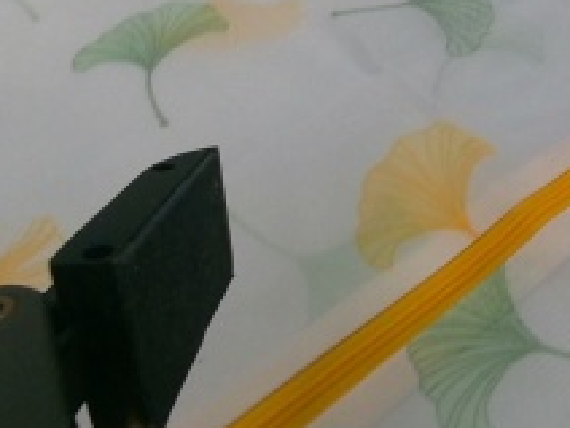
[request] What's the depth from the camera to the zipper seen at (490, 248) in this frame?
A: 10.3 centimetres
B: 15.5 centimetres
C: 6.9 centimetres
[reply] B: 15.5 centimetres
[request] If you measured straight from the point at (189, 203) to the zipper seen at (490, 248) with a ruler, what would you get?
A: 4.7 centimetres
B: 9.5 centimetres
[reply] B: 9.5 centimetres
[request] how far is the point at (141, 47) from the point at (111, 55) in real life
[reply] 1.1 centimetres
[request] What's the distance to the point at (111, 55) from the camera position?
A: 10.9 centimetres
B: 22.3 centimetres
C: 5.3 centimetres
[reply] B: 22.3 centimetres
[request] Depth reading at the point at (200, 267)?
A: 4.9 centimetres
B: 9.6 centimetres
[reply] B: 9.6 centimetres
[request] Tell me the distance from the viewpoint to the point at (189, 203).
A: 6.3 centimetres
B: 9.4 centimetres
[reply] B: 9.4 centimetres
